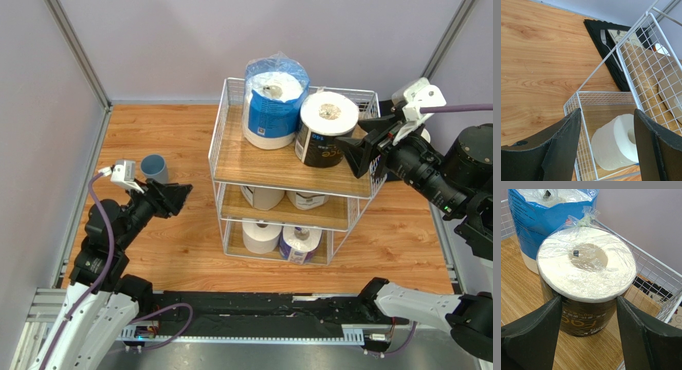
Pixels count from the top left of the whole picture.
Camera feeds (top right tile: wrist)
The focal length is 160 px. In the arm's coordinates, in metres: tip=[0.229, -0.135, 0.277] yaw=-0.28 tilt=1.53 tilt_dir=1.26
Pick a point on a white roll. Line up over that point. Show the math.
White roll: pixel (618, 141)
Spot straight below the gripper: (534, 167)
Gap right in the picture ≈ 0.132 m
Gap up in the picture ≈ 0.047 m
Picture right, in the arm's axes = (cos(yaw), sin(yaw)) = (cos(-0.28), sin(-0.28)) = (0.961, -0.276)
Picture up, in the arm's axes = (-sin(yaw), cos(yaw)) = (0.276, 0.961)
Move = gap right × picture right + gap up × picture up = 0.132 × (0.961, -0.276) + 0.047 × (0.276, 0.961) = (0.140, 0.009) m
Goal = tip + move = (0.229, -0.135) + (0.140, 0.009) = (0.369, -0.126) m
Length of the move = √(0.140² + 0.009²) = 0.140 m
Lined up before moving (within 0.02 m)? 0.140 ≥ 0.02, so no
